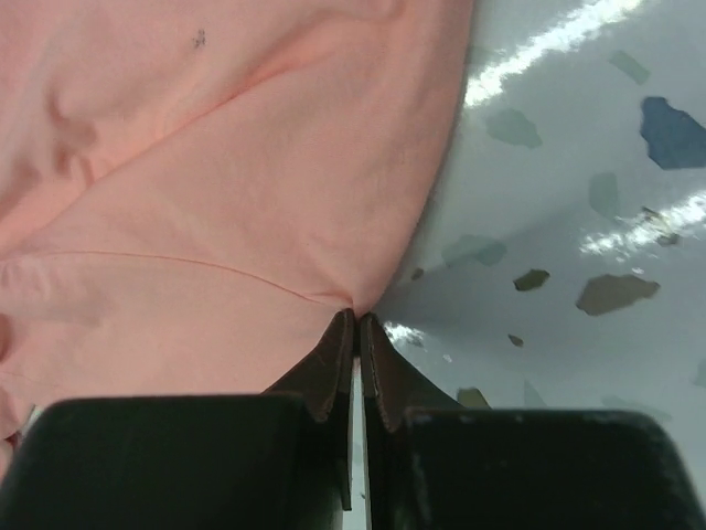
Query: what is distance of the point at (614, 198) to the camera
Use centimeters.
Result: Looks like 11.6 cm.
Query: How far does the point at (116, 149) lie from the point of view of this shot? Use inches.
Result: I'd say 6.6 in.
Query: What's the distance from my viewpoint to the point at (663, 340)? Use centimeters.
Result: Somewhere near 12.3 cm.
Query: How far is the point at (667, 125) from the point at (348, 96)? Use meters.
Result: approx 0.084 m
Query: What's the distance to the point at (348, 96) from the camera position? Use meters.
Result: I'd say 0.128 m.
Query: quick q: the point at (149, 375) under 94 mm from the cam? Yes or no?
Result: no
